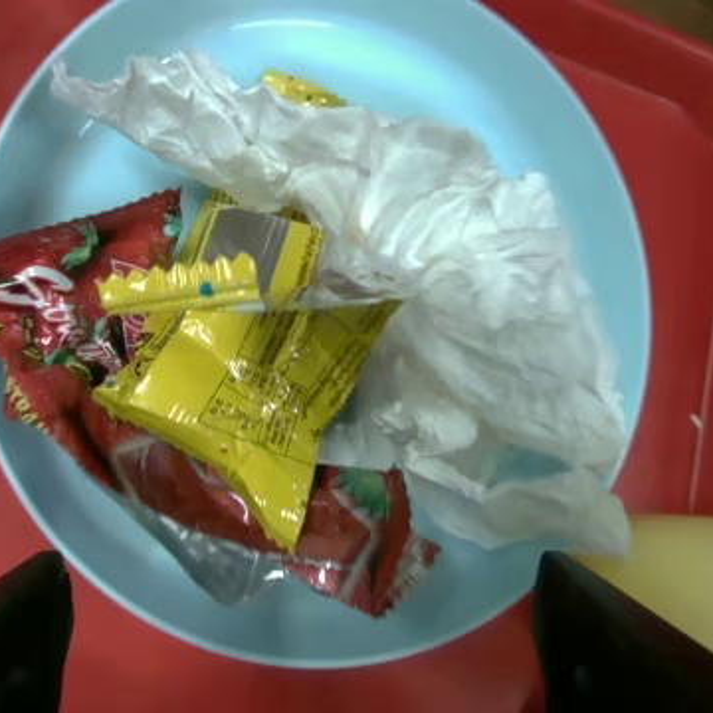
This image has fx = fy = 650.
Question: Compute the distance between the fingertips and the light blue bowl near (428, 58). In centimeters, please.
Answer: The gap is 15 centimeters.

